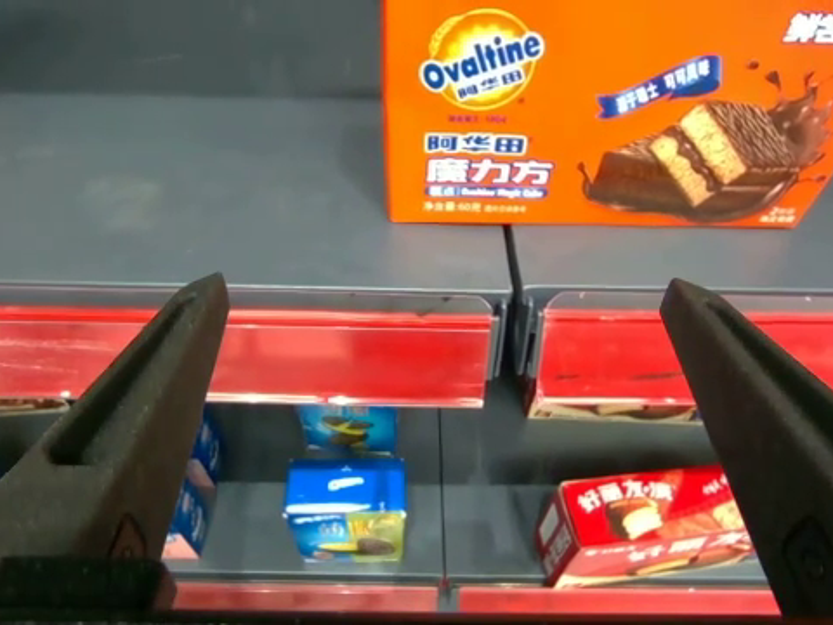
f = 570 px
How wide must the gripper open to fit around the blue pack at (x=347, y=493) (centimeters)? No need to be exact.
10 centimeters
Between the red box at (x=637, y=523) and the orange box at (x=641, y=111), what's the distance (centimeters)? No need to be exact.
39 centimeters
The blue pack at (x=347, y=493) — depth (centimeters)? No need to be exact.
48 centimeters
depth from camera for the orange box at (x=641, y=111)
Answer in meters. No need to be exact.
0.20 meters
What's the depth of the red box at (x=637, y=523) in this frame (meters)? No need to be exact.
0.47 meters
